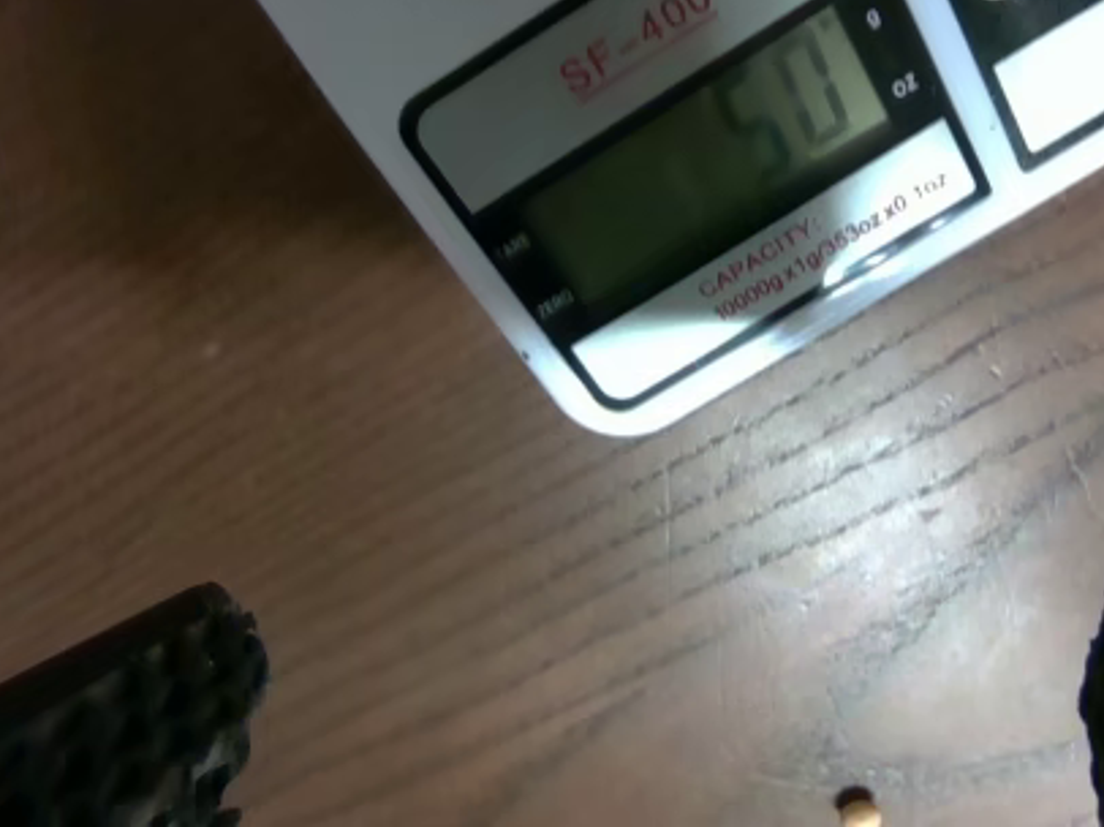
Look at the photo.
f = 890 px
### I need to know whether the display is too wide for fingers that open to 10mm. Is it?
Yes

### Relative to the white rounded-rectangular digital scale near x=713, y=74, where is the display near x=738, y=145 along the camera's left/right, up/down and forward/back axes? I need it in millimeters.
Right 4mm; down 9mm; forward 4mm

